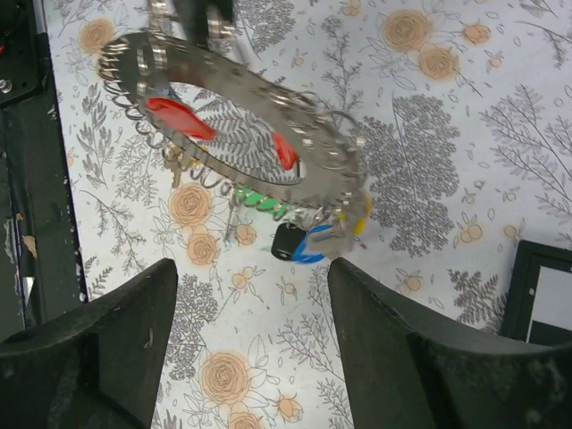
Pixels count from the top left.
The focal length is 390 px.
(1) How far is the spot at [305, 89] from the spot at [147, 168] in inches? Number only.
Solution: 6.3
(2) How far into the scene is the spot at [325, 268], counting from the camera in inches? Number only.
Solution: 12.2
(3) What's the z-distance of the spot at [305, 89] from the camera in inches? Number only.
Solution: 13.5
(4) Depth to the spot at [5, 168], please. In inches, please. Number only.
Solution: 14.4
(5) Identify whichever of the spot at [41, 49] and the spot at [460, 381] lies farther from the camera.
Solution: spot at [41, 49]
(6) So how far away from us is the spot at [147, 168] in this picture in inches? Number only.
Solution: 13.7
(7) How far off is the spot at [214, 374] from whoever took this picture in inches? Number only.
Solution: 12.0
